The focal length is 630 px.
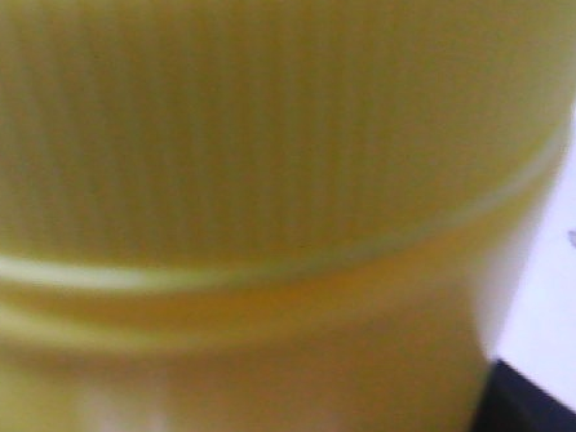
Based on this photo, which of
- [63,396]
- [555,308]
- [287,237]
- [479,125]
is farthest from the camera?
[555,308]

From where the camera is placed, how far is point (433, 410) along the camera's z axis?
78 mm

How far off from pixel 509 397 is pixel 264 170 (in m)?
0.040

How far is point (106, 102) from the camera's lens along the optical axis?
76 millimetres

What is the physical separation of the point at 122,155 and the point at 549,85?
15.0cm

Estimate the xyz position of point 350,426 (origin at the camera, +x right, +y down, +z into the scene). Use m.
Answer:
(0.007, 0.024, 0.074)

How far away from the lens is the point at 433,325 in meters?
0.114

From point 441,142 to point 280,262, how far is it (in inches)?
1.73

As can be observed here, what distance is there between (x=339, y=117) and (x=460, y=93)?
0.124 ft

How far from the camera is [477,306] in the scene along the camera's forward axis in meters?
0.146

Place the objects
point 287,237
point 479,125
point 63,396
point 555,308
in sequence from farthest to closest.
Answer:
point 555,308, point 479,125, point 287,237, point 63,396

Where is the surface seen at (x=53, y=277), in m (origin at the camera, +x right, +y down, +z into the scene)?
(-0.032, 0.009, 0.087)

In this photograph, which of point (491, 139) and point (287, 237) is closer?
point (287, 237)

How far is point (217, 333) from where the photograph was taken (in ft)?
0.256

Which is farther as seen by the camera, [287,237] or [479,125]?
[479,125]

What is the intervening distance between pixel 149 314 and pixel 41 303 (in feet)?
0.055

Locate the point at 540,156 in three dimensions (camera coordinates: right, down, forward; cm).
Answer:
(7.8, -1.9, 20.3)

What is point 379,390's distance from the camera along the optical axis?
0.263ft

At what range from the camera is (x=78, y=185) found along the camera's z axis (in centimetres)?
8.1

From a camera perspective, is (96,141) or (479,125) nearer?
(96,141)

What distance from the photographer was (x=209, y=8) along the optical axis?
0.076 meters

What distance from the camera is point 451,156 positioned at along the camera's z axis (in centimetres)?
12.6
